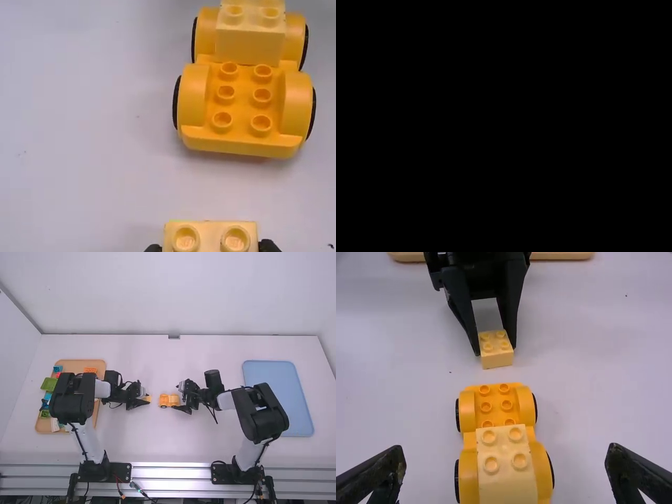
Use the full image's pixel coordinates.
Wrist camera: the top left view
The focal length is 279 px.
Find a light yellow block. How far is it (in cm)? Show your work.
Pixel: (251, 33)
Endpoints: (216, 24), (286, 28)
Apparent size = √((286 − 216)² + (28 − 24)²) = 70 px
Real size ≈ 3.2 cm
Distance = focal length × real size ÷ apparent size = 279 × 3.2 ÷ 70 = 12.8 cm
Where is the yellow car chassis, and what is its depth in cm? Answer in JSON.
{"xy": [244, 142], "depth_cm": 11.4}
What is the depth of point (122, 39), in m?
0.18
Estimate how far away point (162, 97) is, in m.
0.15
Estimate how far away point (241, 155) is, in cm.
13.4
